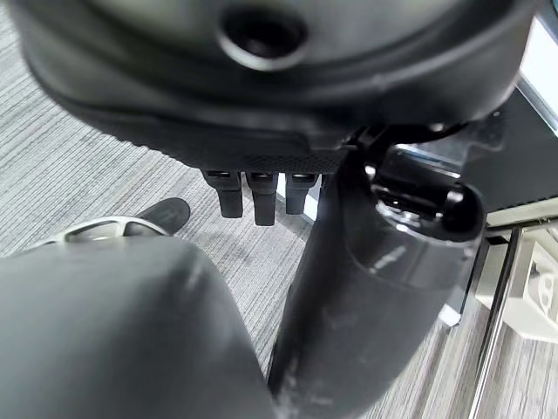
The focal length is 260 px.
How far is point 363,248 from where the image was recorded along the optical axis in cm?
6.2

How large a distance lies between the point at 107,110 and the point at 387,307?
76 mm

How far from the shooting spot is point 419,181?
0.203 ft

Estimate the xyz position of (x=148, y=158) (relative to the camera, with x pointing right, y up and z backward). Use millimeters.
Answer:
(-310, 133, -579)

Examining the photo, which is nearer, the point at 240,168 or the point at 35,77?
the point at 35,77

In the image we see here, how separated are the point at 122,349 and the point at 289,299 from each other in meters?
0.07

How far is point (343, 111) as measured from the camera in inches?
2.10

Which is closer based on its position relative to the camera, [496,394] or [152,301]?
[152,301]

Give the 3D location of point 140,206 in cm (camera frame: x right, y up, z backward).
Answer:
(-31.5, 2.8, -55.8)

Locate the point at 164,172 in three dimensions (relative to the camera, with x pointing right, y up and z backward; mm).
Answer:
(-279, 104, -586)

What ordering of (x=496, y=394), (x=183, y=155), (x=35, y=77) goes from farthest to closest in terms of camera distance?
(x=496, y=394) → (x=183, y=155) → (x=35, y=77)

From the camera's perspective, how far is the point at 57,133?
0.52 metres

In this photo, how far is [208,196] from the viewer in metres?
0.61

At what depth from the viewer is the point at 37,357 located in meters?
0.10

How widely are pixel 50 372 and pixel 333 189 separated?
11.8cm

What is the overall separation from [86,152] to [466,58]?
67.2 centimetres

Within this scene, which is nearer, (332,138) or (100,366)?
(332,138)

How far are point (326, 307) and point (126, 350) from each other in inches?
3.44

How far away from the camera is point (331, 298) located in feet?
0.23

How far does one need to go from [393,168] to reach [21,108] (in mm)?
733

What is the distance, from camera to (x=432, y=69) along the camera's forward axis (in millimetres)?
46

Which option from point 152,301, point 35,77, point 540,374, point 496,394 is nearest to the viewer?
point 35,77

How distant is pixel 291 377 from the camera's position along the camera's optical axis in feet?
0.28
